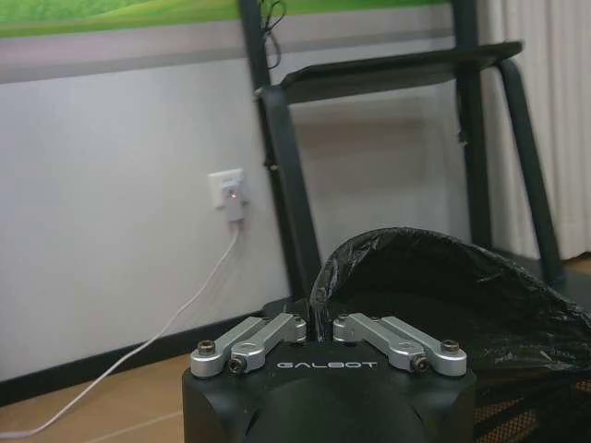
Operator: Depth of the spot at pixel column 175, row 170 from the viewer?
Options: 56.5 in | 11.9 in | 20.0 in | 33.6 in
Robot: 33.6 in
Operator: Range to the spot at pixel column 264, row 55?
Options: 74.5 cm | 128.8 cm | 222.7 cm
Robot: 74.5 cm
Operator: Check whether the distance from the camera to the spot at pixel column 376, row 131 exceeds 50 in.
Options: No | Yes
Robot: No
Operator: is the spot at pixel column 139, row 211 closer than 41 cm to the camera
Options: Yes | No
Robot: No
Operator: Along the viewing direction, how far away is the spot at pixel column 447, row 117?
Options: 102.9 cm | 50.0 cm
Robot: 102.9 cm
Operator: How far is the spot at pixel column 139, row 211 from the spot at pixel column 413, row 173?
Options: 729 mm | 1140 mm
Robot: 729 mm
